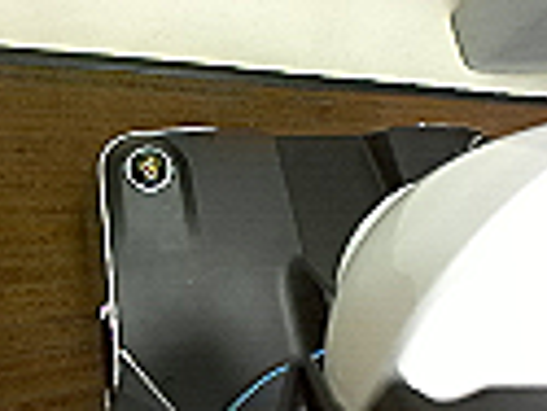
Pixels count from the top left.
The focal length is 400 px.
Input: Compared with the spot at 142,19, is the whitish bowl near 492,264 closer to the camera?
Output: yes
